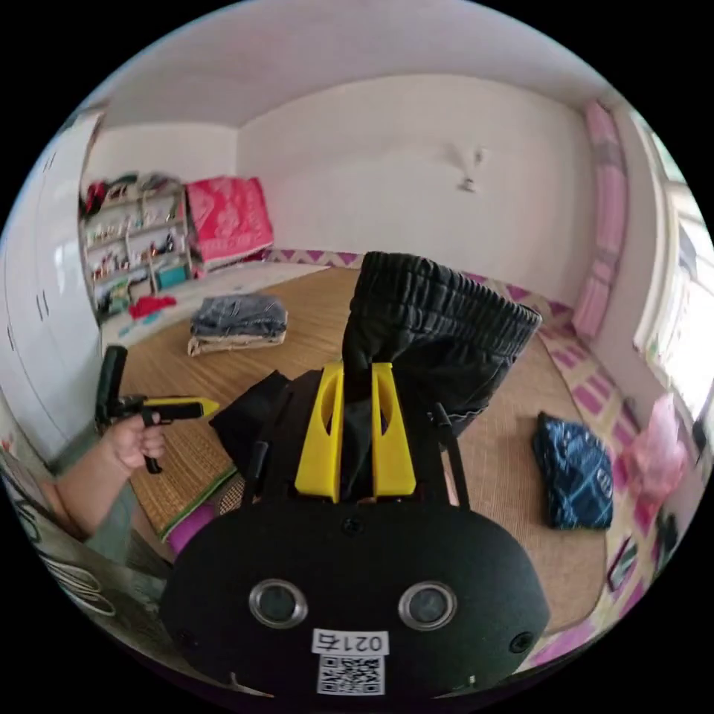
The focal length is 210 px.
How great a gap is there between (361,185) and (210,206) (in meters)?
1.749

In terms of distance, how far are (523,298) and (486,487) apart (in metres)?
1.938

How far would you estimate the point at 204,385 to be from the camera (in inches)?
23.94

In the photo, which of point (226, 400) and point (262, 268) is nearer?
point (226, 400)

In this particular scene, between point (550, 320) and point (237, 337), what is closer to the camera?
point (237, 337)

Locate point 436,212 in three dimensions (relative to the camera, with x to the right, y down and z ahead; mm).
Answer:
(697, -1381, 1584)

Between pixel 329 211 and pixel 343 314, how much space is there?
64.65 inches

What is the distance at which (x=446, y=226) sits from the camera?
1.614 m

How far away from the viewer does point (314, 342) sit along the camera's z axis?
90.8 centimetres

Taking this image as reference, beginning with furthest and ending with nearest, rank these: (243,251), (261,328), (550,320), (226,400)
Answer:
(243,251), (550,320), (261,328), (226,400)

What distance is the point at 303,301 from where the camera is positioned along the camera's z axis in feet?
4.315

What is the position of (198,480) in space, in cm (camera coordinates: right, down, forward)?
(-37.5, 26.7, 36.2)

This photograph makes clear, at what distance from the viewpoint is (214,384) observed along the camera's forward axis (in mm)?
622

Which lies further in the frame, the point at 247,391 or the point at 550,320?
the point at 550,320

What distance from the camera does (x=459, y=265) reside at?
5.742ft

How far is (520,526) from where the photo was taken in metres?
0.315

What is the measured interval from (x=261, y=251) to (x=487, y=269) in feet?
8.994

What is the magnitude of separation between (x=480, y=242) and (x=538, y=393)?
1510 millimetres

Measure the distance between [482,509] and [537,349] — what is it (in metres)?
1.125

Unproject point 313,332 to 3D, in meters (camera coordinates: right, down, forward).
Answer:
(-0.222, -0.152, 0.985)

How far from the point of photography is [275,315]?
0.835 metres

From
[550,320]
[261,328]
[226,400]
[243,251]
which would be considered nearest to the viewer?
[226,400]

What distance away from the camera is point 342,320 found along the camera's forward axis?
3.624 feet
